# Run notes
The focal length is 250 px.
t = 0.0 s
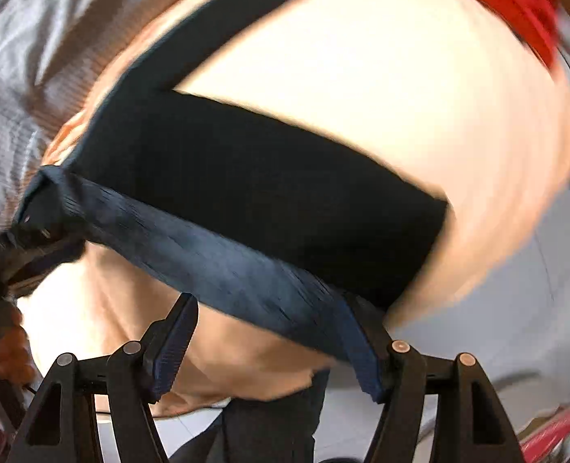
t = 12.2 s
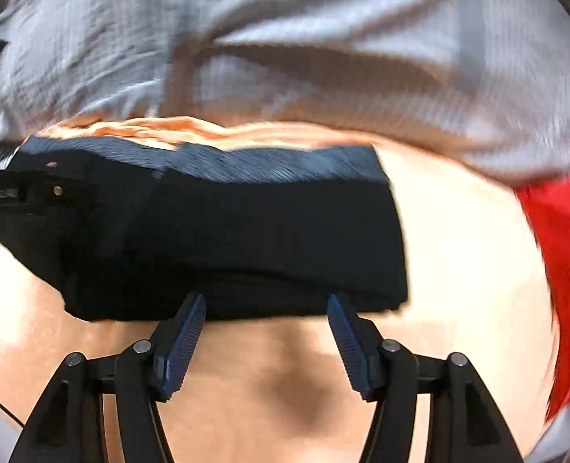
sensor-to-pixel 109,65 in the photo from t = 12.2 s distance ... 8.9 inches
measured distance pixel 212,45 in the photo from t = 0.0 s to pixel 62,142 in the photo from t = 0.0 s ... 16.1 inches
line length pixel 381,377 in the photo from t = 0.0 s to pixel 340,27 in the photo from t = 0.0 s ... 9.7 inches
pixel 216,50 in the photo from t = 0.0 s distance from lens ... 7.7 inches
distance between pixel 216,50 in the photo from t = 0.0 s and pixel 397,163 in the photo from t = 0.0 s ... 7.9 inches
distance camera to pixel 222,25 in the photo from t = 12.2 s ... 8.1 inches
